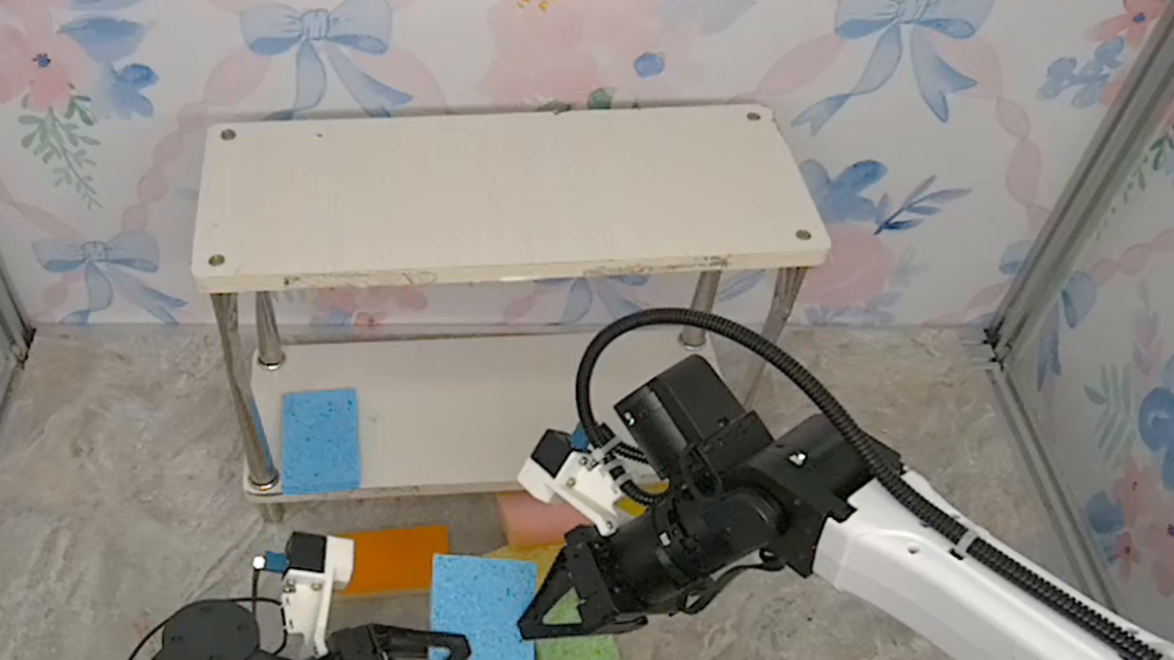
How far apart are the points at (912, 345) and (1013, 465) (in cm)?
18.6
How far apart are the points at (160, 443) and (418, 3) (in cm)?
52.8
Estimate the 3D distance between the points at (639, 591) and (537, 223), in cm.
31.2
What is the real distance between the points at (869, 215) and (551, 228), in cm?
50.9
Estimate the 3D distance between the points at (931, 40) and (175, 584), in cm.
90.0
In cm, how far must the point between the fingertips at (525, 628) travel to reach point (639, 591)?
10.8
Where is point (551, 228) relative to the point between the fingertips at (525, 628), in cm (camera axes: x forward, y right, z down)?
7.2, 2.6, -30.5
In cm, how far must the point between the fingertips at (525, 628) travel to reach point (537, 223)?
31.7
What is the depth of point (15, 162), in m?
1.083
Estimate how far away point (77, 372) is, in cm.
120.1
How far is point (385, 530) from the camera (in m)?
1.049
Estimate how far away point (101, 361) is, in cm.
120.8
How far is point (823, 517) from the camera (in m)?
0.548
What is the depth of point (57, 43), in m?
0.987
